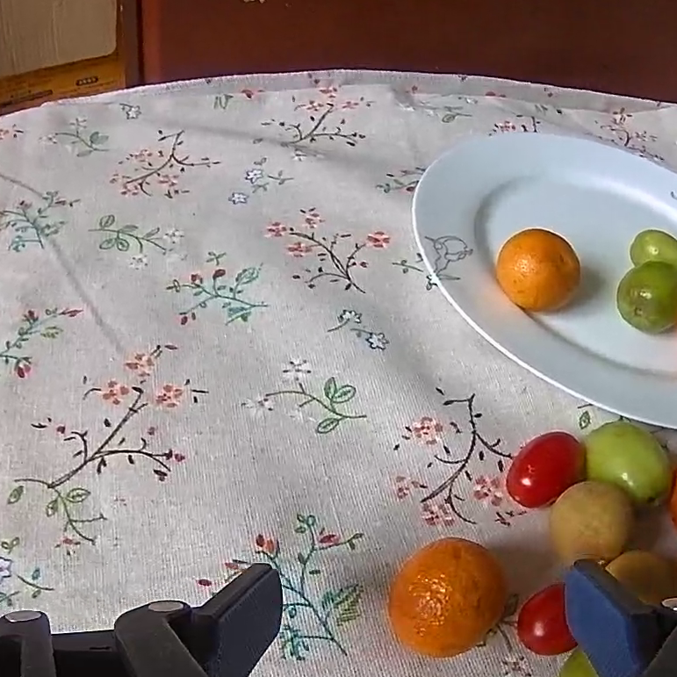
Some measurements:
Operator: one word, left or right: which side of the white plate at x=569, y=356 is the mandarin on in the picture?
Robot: left
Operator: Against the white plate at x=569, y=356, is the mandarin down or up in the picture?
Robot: down
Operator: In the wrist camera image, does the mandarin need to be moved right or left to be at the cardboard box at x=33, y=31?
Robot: left
